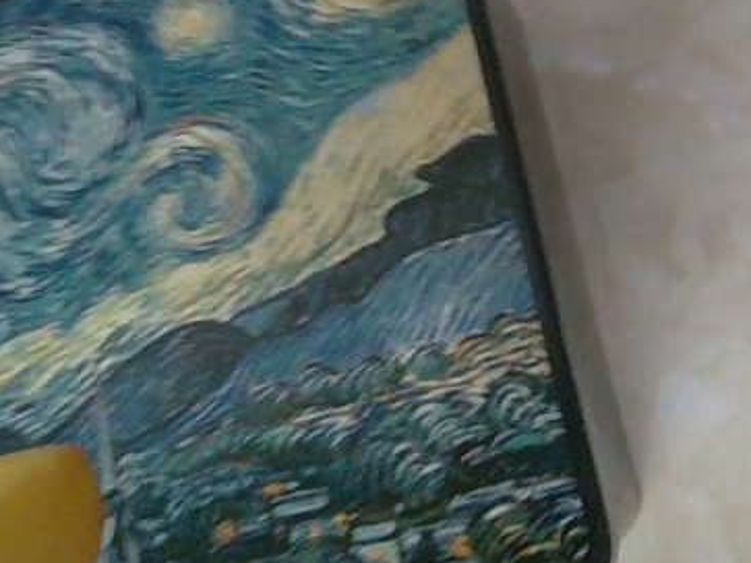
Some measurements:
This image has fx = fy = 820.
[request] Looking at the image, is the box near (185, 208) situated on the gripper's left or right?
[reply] left
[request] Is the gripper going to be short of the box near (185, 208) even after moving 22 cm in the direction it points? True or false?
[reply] false
